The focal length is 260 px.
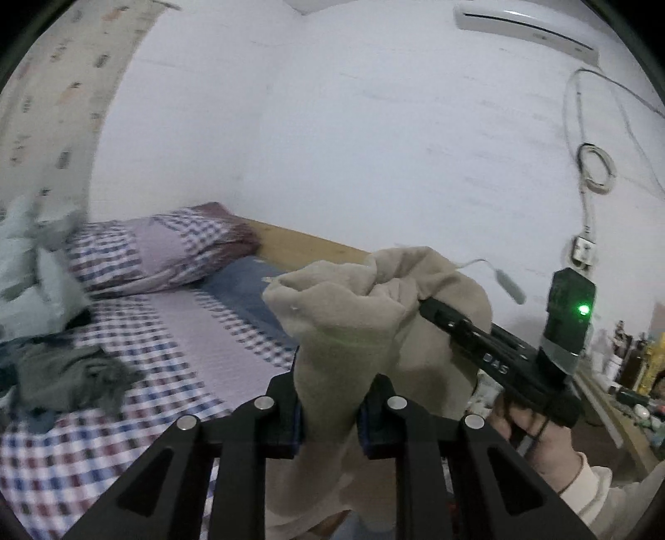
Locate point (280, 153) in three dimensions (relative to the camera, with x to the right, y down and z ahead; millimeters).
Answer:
(-288, -829, 1395)

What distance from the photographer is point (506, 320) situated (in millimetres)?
827

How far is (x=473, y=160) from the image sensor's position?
836 mm

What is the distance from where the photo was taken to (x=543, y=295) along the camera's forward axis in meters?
0.73

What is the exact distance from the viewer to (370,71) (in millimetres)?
1018

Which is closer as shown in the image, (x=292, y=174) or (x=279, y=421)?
(x=279, y=421)

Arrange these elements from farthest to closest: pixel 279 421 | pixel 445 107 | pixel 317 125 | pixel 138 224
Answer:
pixel 317 125 > pixel 138 224 > pixel 445 107 > pixel 279 421

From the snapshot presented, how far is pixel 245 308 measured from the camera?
1036mm

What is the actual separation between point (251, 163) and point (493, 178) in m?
1.46

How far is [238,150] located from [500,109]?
5.224 ft

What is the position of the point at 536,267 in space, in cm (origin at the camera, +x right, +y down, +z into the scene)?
(81.0, -8.0, 74.3)

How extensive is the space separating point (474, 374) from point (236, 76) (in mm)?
1974

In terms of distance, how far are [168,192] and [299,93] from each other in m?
1.03

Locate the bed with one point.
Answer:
[124,435]

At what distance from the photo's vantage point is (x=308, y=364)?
0.08 meters

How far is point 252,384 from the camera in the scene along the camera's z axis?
2.090ft

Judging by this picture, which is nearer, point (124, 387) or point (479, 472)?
point (479, 472)

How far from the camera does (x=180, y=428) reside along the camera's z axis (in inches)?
2.43
